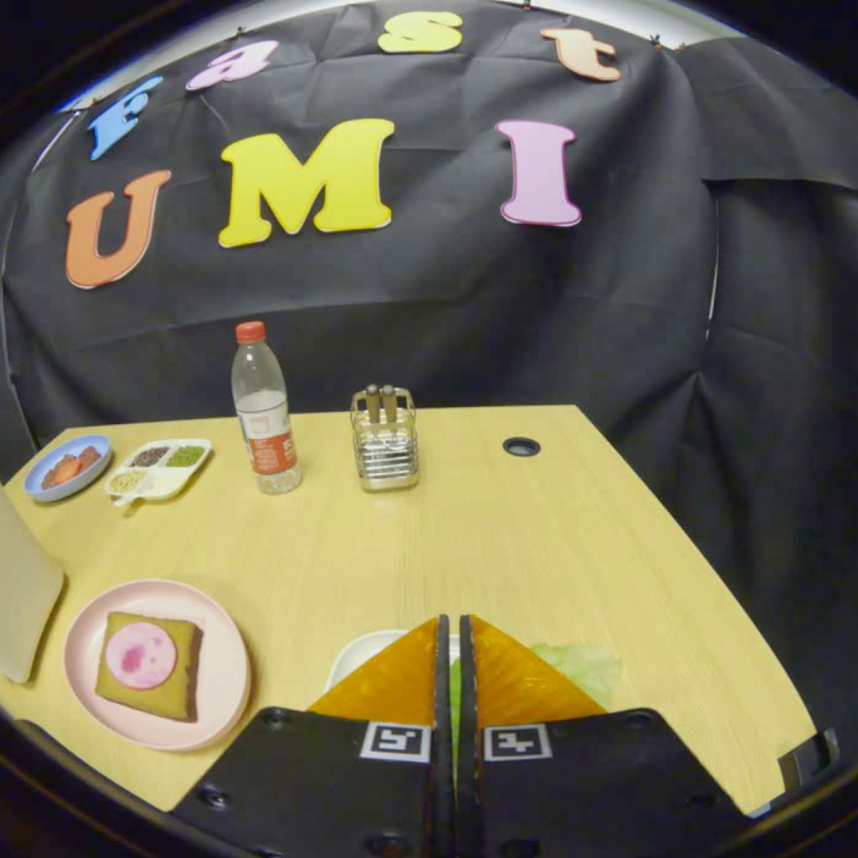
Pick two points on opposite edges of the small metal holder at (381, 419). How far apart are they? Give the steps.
True size: about 7.6 cm
Edge pixels: (353, 440), (415, 433)
Apparent size = sqrt((415 - 353)^2 + (440 - 433)^2) = 62 px
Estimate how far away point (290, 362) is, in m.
0.74
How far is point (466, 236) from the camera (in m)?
0.67
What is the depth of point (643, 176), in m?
0.59
